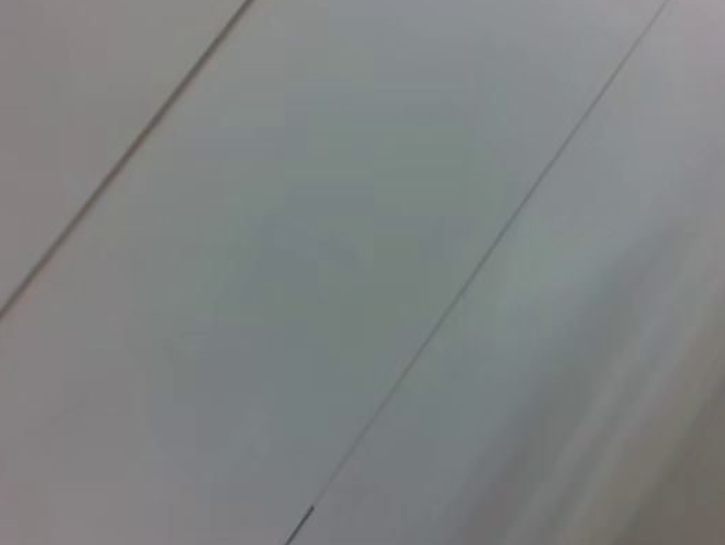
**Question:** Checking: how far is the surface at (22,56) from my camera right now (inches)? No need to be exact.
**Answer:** 14 in.

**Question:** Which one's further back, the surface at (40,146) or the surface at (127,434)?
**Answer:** The surface at (127,434).

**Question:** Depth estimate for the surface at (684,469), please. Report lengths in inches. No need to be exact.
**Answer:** 64 in.

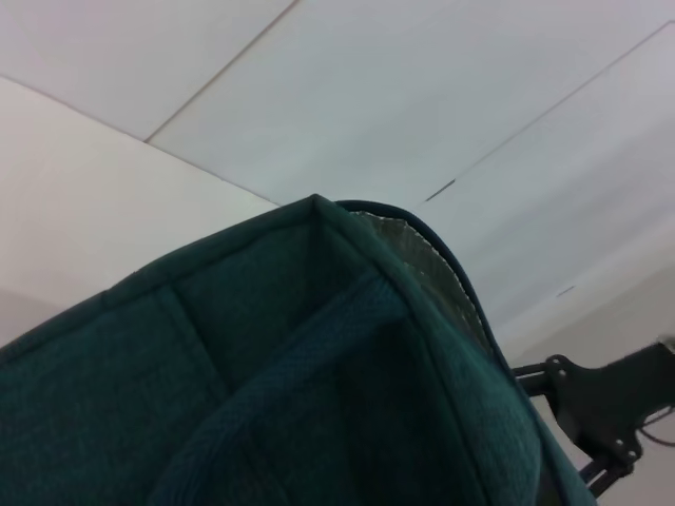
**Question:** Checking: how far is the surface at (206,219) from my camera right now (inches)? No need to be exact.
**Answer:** 22 in.

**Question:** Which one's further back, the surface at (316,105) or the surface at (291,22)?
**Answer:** The surface at (316,105).

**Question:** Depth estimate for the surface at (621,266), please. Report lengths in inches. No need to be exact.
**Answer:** 54 in.

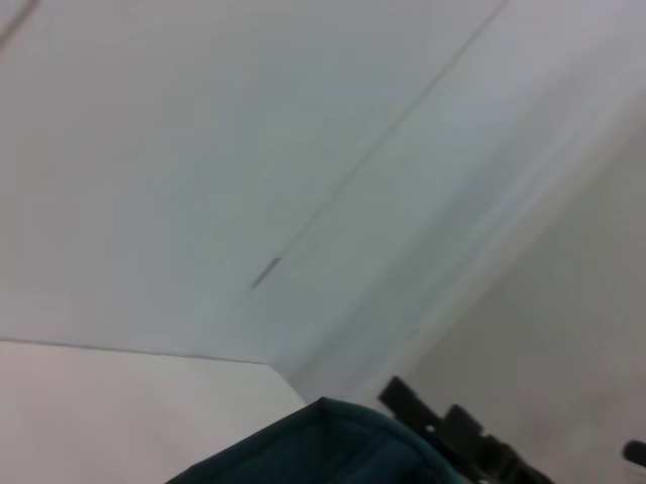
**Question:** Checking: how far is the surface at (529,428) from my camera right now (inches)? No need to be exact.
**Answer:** 59 in.

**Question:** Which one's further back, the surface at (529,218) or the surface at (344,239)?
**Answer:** The surface at (529,218).

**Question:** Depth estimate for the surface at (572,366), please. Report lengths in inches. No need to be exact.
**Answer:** 59 in.

